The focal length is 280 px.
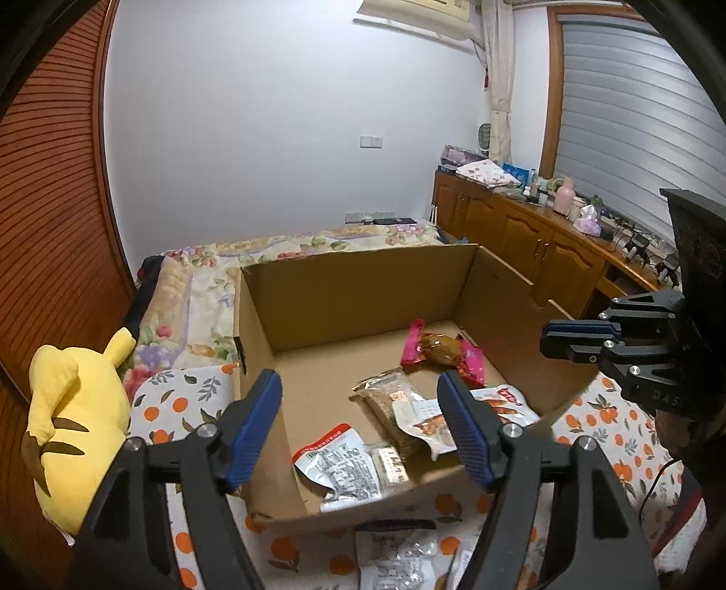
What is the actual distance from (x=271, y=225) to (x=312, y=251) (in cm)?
93.2

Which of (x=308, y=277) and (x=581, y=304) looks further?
(x=581, y=304)

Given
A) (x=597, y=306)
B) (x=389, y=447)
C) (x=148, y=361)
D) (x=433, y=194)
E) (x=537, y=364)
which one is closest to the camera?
(x=389, y=447)

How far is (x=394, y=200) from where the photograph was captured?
85.10 inches

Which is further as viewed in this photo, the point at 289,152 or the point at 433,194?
the point at 433,194

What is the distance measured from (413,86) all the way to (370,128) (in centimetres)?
50.2

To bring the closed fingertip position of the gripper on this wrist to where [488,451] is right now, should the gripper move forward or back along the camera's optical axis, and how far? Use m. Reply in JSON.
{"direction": "back", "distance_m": 0.065}

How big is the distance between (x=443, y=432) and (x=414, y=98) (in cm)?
222.6

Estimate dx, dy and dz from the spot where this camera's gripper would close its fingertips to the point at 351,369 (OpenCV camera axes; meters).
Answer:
(-0.011, 0.046, 0.195)

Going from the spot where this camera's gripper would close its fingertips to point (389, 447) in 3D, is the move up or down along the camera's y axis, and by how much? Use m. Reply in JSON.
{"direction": "down", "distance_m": 0.101}

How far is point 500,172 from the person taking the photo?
1627mm

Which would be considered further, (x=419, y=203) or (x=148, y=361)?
(x=419, y=203)

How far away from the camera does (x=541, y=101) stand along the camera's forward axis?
1275mm

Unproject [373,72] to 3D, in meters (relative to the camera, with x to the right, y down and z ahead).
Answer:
(0.091, -1.614, 1.474)

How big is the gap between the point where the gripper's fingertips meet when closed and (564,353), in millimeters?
135

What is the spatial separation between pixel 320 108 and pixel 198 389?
1900 millimetres

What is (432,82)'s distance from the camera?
1.617 meters

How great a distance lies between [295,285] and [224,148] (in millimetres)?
1753

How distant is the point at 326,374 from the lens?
12.46 inches

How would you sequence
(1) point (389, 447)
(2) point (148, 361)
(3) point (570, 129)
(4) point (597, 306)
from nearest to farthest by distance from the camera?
(1) point (389, 447) → (2) point (148, 361) → (4) point (597, 306) → (3) point (570, 129)

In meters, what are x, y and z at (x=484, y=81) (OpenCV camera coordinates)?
(1.061, -1.881, 1.648)

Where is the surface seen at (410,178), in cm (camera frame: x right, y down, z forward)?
(40.2, -99.5, 208.3)

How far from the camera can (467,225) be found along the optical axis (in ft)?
6.235

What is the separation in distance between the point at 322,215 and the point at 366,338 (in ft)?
6.031

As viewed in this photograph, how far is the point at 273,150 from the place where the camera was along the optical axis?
5.321 ft

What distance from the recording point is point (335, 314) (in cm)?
33.7

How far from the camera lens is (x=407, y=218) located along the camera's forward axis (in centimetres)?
229.4
